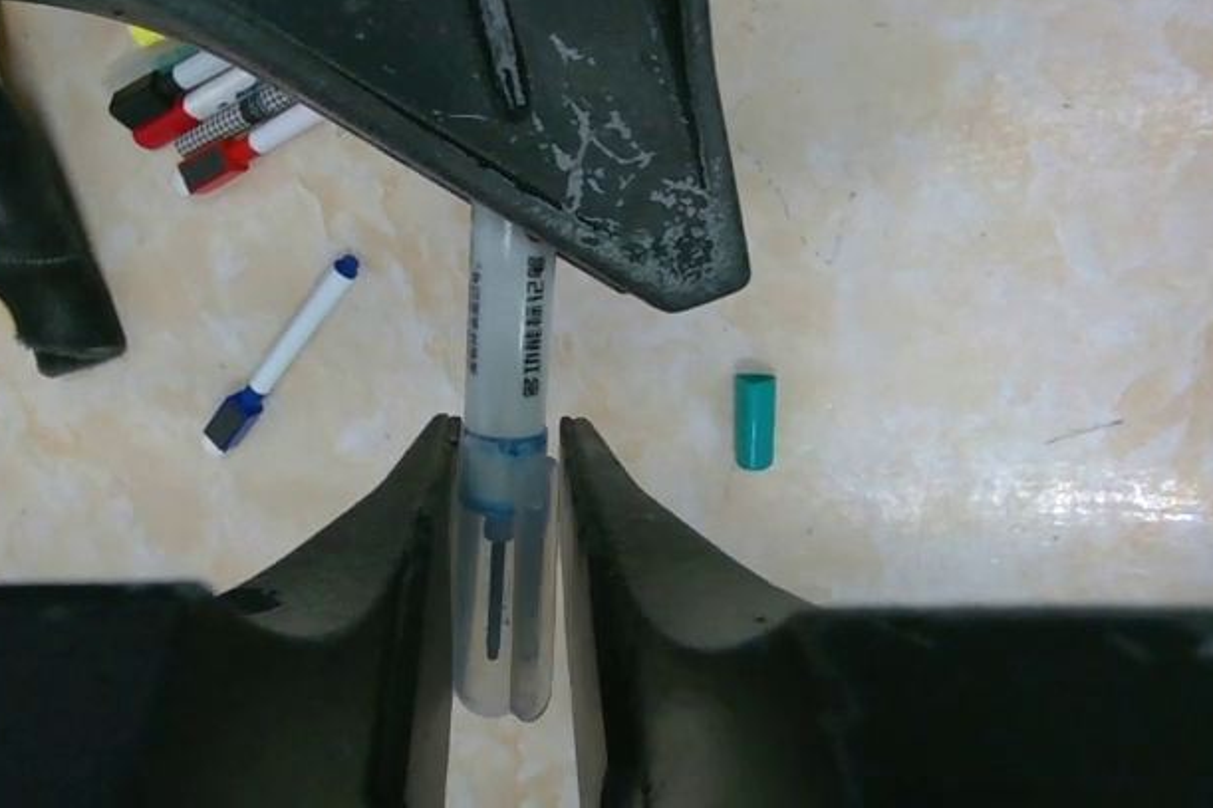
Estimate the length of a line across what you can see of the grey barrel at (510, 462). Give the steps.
True size: about 1.4 cm
Endpoints: (457, 462), (556, 462)
Apparent size = 556 - 457 = 99 px
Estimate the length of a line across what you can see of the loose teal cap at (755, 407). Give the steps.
True size: about 3.3 cm
Endpoints: (755, 370), (755, 471)
Apparent size = 471 - 370 = 101 px
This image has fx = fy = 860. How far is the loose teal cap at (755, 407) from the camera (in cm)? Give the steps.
Depth = focal length * true size / apparent size = 860 * 3.3 / 101 = 28.1 cm
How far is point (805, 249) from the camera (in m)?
0.27
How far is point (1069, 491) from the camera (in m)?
0.26
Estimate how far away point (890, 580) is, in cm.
28.0
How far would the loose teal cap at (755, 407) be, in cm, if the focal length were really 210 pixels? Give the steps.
Depth = focal length * true size / apparent size = 210 * 3.3 / 101 = 6.9 cm
